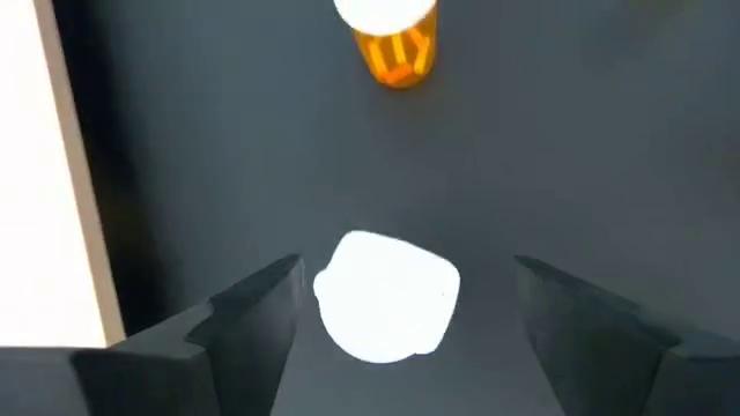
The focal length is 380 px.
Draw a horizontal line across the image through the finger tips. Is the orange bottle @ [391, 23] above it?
yes

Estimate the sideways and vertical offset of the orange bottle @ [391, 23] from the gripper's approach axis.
0.3 centimeters to the left, 7.5 centimeters up

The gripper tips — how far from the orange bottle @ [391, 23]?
10.2 centimeters

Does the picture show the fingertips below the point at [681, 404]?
no

